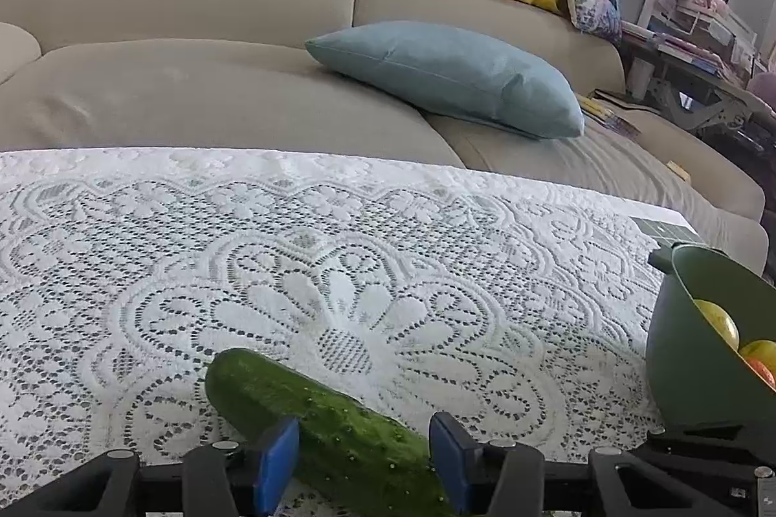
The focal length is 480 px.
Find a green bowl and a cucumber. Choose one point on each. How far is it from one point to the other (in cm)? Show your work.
Green bowl: pixel (700, 380), depth ≈ 21.4 cm
Cucumber: pixel (365, 462), depth ≈ 16.3 cm
Gap in the image plane ≈ 18.3 cm
Depth gap = 21.4 - 16.3 = 5.1 cm
Straight-line distance = sqrt(gap in the image plane^2 + depth gap^2) = sqrt(18.3^2 + 5.1^2) = 19.0 cm
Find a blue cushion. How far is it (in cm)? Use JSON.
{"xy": [452, 71], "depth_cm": 66.0}
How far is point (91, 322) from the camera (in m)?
0.23
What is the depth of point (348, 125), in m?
0.57
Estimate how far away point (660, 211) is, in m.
0.64
